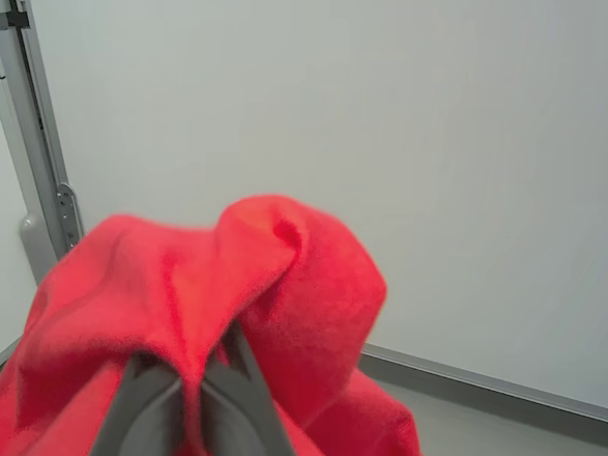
<question>Which one is deeper in the image, the surface at [432, 434] or the surface at [552, 17]? Reply in plain English.</question>
<answer>It's the surface at [432, 434].</answer>
<question>How far back from the lens is the surface at [344, 198]? Report lengths in centimeters. Reply in plain English.</question>
<answer>Estimated at 62cm.</answer>
<question>Depth reading at the surface at [400, 313]? Report lengths in centimeters. Reply in plain English.</question>
<answer>67cm, roughly.</answer>
